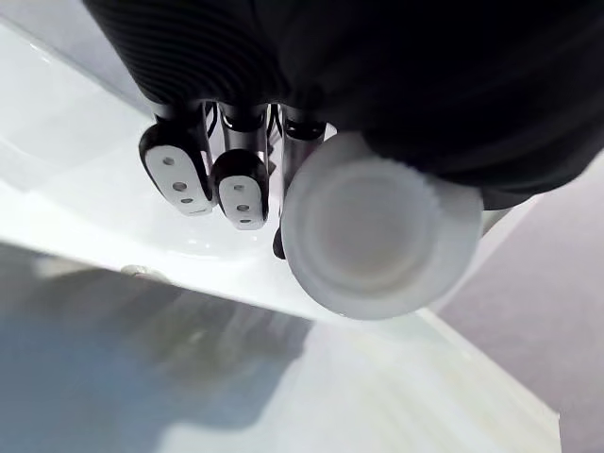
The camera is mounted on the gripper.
- Camera distance of pixel column 539, row 150?
- Around 5.1 centimeters
- Quick check: how far is pixel column 376, row 183 from pixel column 159, row 83?
- Around 5.9 centimeters
- Range to pixel column 430, row 166?
- Around 6.0 centimeters
- Taking depth into account, what's the distance between pixel column 344, row 169 and pixel column 539, row 150?
- Around 3.7 centimeters
